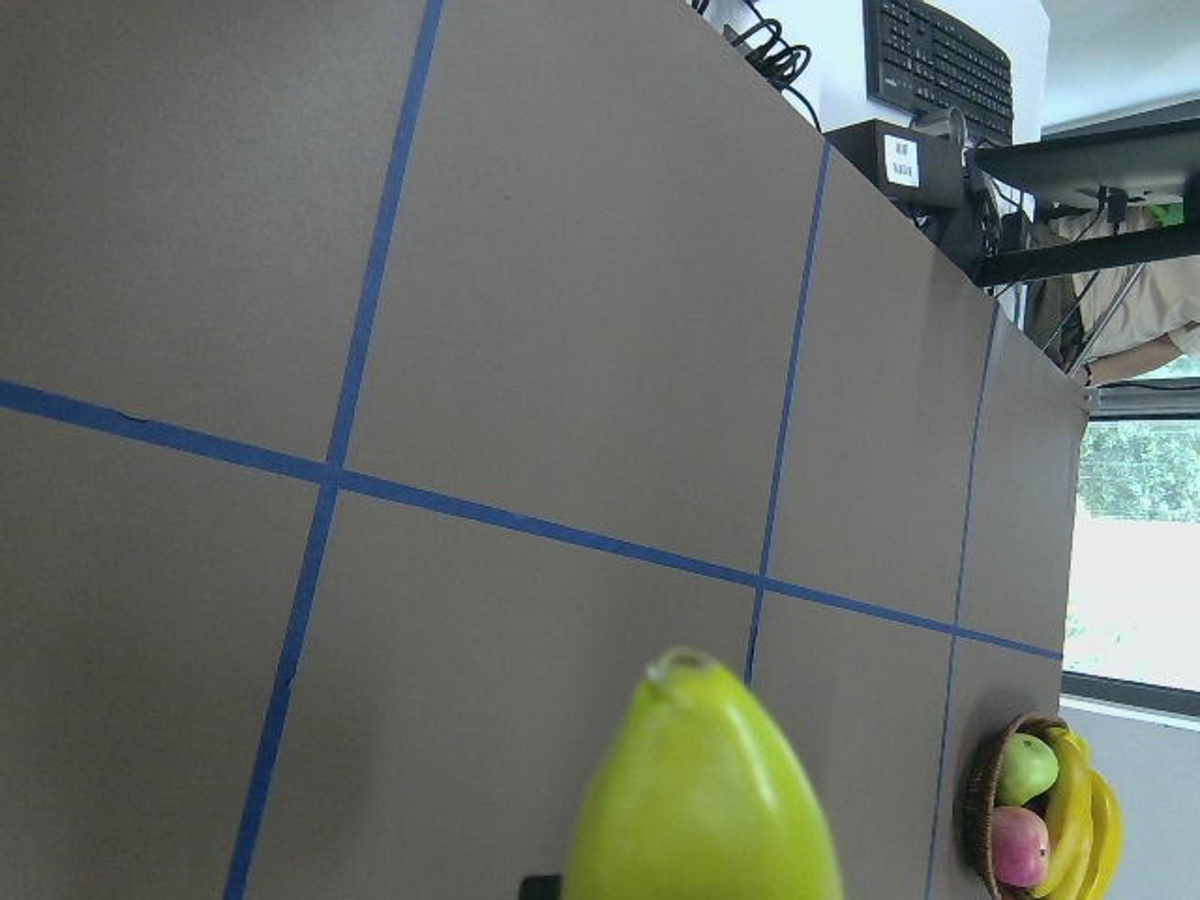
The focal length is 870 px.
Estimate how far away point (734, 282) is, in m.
0.68
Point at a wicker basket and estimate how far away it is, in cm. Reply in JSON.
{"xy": [985, 767], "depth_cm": 100.5}
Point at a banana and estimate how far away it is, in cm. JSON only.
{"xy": [1069, 810], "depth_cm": 99.8}
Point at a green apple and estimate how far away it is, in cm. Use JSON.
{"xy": [1026, 764], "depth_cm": 99.7}
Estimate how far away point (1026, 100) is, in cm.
144.0
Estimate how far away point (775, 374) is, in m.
0.72
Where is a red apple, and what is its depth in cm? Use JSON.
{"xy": [1019, 829], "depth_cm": 96.5}
